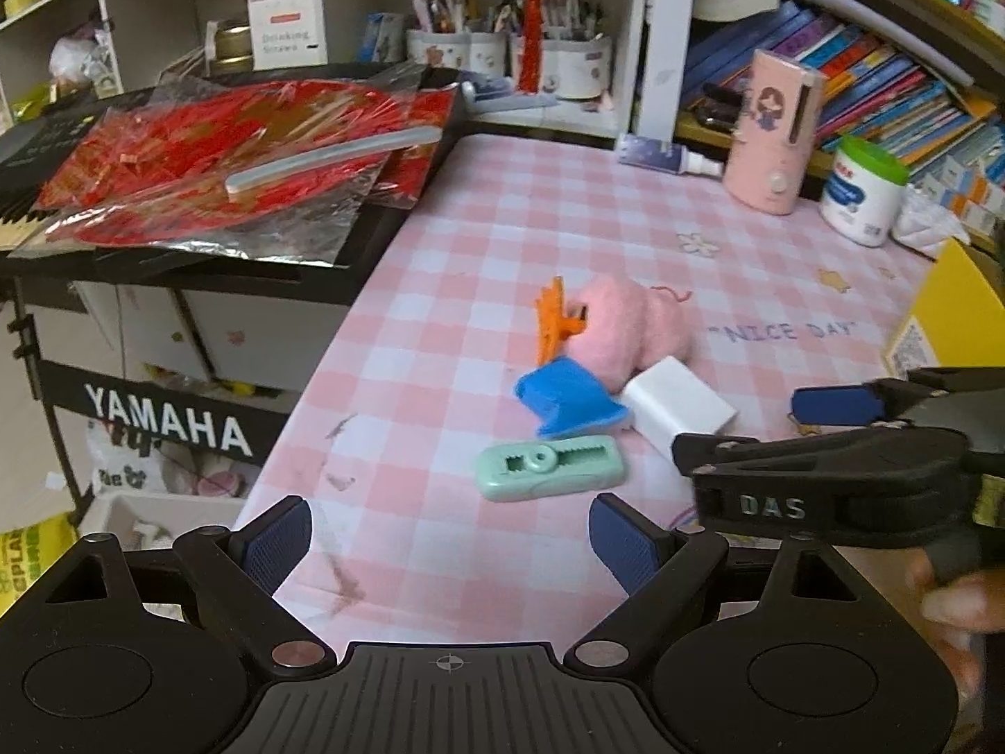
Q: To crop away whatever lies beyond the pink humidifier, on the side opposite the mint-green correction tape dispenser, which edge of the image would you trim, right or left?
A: Right
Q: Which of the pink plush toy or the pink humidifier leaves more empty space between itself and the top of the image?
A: The pink plush toy
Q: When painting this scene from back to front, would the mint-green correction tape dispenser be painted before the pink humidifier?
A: No
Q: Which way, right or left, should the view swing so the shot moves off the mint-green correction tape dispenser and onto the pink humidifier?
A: Right
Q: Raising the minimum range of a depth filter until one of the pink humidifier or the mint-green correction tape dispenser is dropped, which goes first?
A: The mint-green correction tape dispenser
